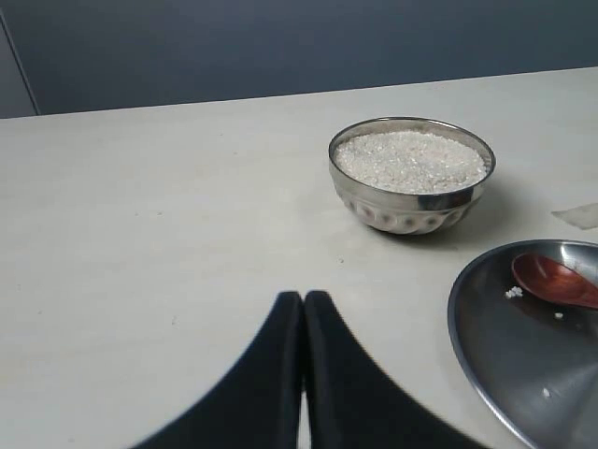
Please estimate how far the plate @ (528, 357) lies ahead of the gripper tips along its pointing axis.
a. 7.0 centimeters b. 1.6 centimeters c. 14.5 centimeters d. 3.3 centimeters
c

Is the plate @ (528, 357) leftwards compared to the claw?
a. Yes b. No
b

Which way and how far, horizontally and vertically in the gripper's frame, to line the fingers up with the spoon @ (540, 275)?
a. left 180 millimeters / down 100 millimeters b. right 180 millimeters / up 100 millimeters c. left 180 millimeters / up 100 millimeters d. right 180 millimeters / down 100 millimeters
d

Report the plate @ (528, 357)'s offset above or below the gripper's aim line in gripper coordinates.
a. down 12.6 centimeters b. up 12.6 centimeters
a

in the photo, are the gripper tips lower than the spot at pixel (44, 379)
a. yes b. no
b

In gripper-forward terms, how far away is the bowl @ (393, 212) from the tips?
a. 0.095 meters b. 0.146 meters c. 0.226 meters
c

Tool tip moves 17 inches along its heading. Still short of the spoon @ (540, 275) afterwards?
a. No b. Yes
a

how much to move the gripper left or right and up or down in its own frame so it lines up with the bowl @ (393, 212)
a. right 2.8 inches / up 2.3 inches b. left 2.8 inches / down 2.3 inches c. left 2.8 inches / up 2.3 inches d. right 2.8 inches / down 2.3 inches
d

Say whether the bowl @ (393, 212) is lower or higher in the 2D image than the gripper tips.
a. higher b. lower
a

